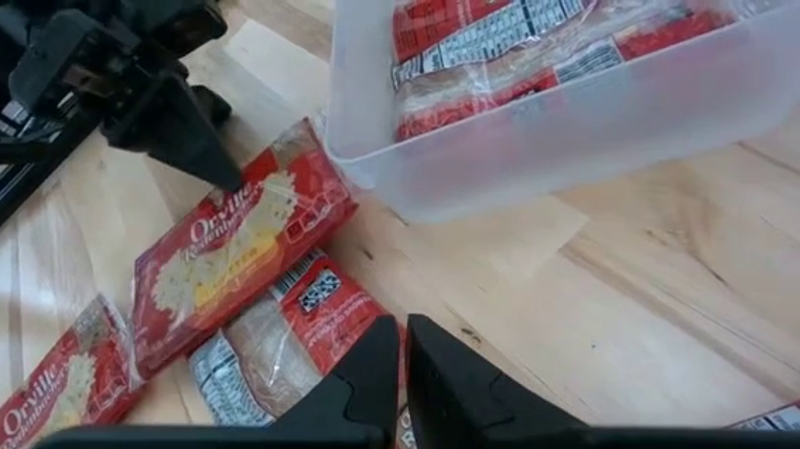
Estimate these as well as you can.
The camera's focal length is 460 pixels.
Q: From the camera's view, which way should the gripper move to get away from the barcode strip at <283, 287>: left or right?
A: right
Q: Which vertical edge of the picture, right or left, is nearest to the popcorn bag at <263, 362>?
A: left
